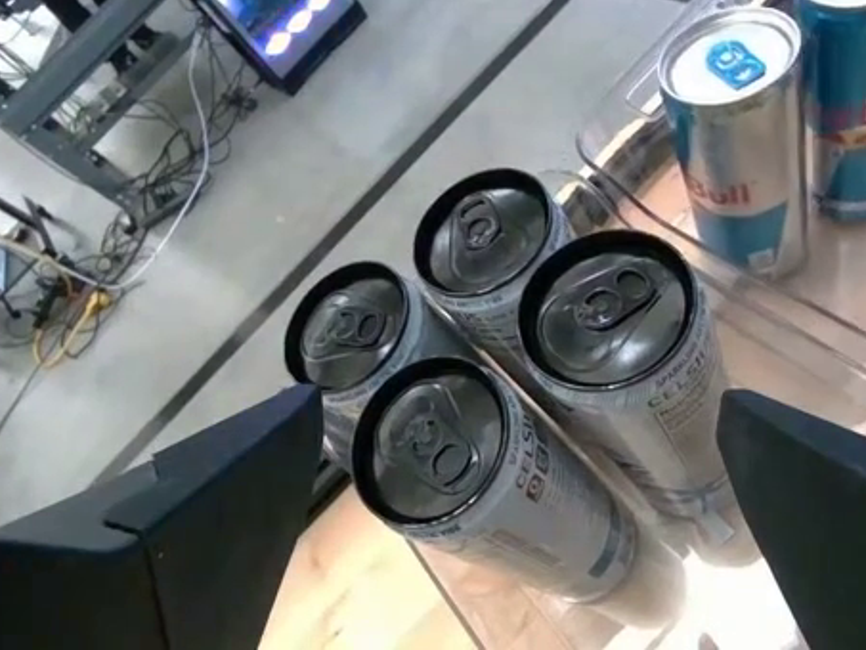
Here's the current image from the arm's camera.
Width of the dark can at (471, 478) greater than 0.1 meters?
Answer:
no
